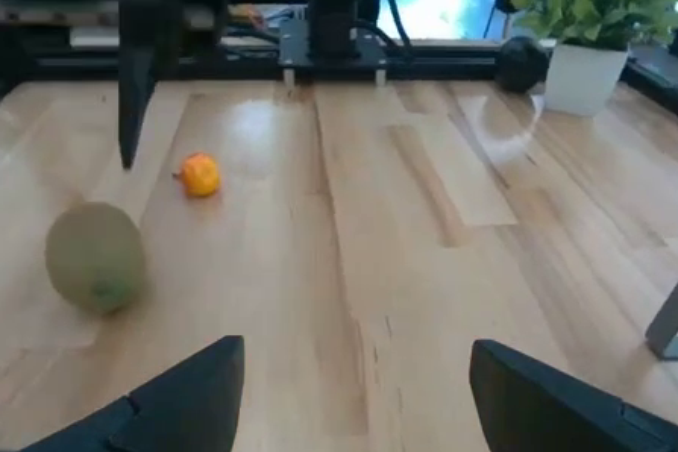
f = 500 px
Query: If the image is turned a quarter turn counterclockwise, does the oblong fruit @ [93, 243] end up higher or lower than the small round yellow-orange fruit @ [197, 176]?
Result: lower
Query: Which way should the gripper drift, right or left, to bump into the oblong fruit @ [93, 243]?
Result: left
